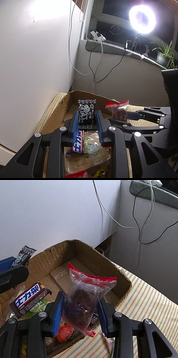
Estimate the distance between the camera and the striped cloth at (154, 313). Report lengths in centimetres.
Close to 17.3 centimeters.
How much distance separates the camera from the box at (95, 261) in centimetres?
It's 21.4 centimeters away.
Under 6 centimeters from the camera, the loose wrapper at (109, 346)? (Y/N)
N.
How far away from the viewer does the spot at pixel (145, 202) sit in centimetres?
Roughly 34.0 centimeters.
